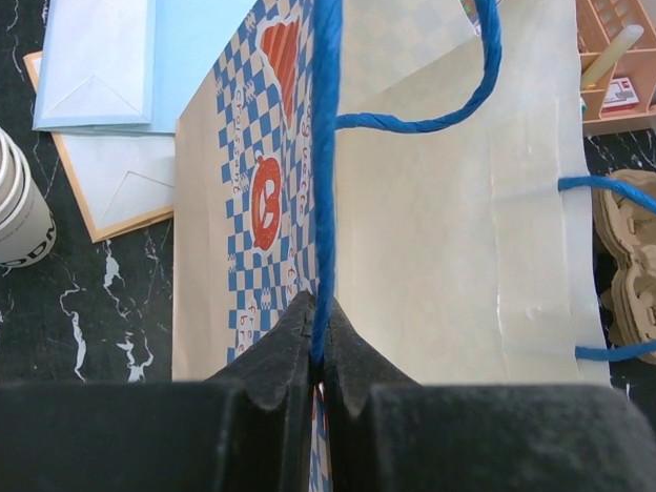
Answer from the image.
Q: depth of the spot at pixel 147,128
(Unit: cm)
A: Roughly 43.9 cm
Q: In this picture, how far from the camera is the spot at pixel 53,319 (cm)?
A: Roughly 38.5 cm
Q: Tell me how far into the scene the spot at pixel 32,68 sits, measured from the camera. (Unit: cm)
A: Roughly 44.2 cm
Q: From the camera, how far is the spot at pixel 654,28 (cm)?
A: Roughly 57.8 cm
